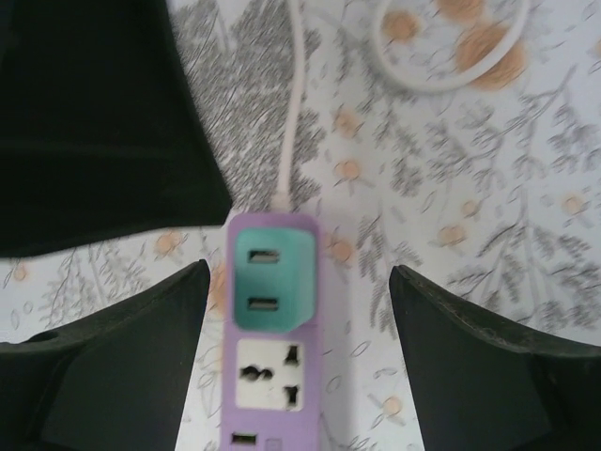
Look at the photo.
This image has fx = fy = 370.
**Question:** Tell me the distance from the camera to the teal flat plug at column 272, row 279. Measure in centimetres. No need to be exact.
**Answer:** It's roughly 14 cm from the lens.

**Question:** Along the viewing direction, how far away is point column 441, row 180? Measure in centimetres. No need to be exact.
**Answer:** Approximately 21 cm.

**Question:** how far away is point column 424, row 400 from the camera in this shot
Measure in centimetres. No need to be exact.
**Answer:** Roughly 11 cm.

